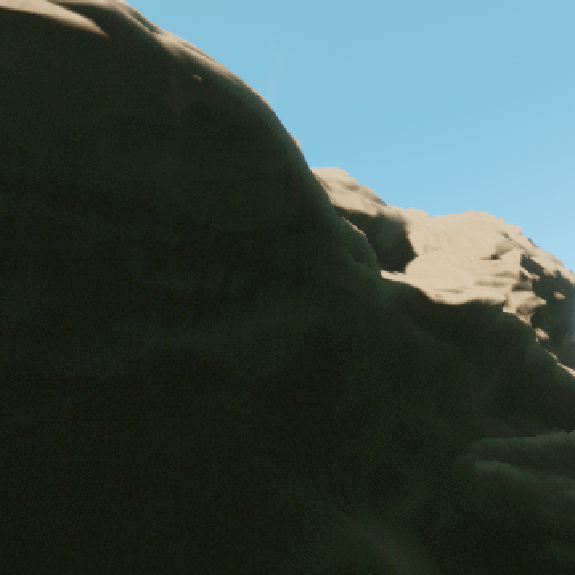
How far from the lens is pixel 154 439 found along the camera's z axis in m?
19.3

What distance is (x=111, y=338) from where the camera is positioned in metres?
20.3

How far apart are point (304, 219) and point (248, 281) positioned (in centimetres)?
632

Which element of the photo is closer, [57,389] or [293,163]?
[57,389]

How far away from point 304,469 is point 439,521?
8049 millimetres

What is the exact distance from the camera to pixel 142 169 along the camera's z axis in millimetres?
24553

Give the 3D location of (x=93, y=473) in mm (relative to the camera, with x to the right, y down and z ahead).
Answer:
(-6156, 5902, 17532)

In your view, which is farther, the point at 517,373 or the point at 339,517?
the point at 517,373

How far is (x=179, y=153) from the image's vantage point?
2548cm

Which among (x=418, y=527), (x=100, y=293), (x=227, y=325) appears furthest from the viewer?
(x=418, y=527)

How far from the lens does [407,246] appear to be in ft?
209

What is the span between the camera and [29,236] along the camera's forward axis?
738 inches

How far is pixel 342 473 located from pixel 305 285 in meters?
9.27

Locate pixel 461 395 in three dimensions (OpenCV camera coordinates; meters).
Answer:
(12.15, 7.40, 35.37)

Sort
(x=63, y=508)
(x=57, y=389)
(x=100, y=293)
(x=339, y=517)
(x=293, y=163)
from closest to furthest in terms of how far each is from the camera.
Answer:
(x=63, y=508)
(x=57, y=389)
(x=100, y=293)
(x=339, y=517)
(x=293, y=163)

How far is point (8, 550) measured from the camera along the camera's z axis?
1547 cm

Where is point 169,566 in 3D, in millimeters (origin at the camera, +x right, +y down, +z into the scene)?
(-3604, 8628, 17025)

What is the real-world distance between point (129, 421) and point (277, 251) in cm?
1190

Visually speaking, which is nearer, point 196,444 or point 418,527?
point 196,444

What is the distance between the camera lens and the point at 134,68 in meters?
24.0

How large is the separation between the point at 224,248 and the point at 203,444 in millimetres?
9242

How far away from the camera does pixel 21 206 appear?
19.0 meters

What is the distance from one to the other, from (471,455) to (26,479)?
20694 millimetres
